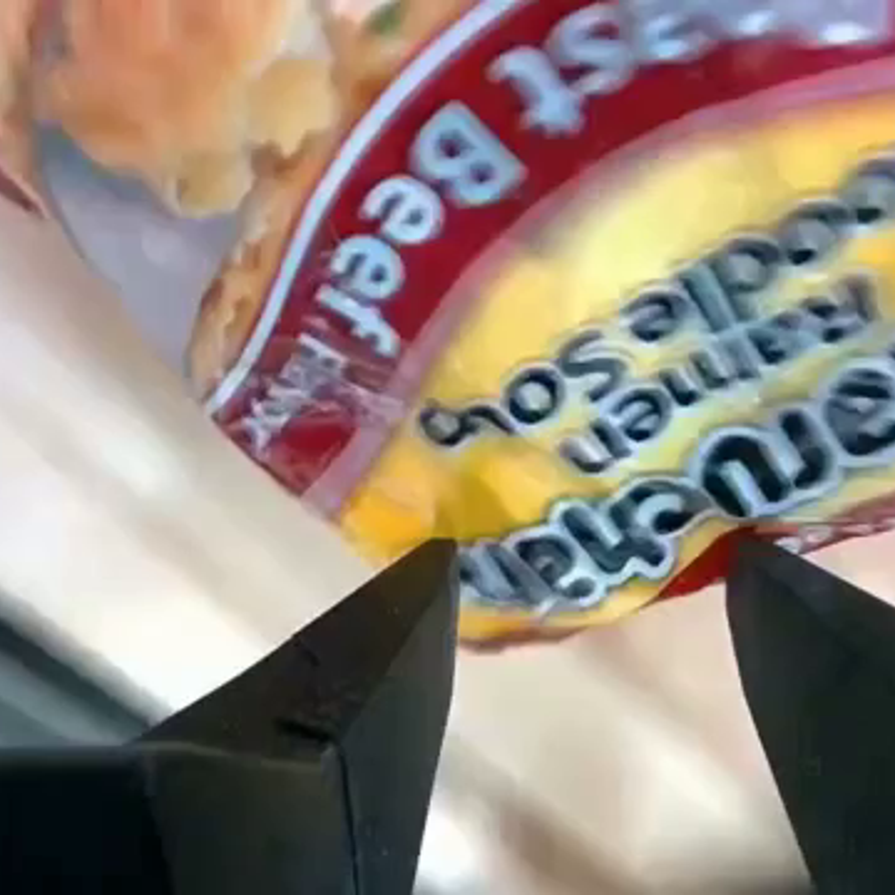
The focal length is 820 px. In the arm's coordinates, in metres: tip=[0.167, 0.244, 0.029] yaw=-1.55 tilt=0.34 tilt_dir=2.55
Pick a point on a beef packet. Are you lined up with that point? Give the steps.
Beef packet: pixel (742, 274)
Spot straight below the gripper: (616, 584)
Error right in the image ≈ 0.010 m
Error up in the image ≈ 0.046 m
Image right, in the arm's axes = (cos(yaw), sin(yaw)) = (cos(-1.55), sin(-1.55)) = (0.021, -1.000)
Image up, in the arm's axes = (-sin(yaw), cos(yaw)) = (1.000, 0.021)
Move = error right * image right + error up * image up = 0.010 * (0.021, -1.000) + 0.046 * (1.000, 0.021) = (0.046, -0.009) m
Target = tip + move = (0.167, 0.244) + (0.046, -0.009) = (0.213, 0.235) m
Length of the move = sqrt(0.046^2 + (-0.009)^2) = 0.047 m
Lined up (within 0.02 m)? 0.047 >= 0.02, so no
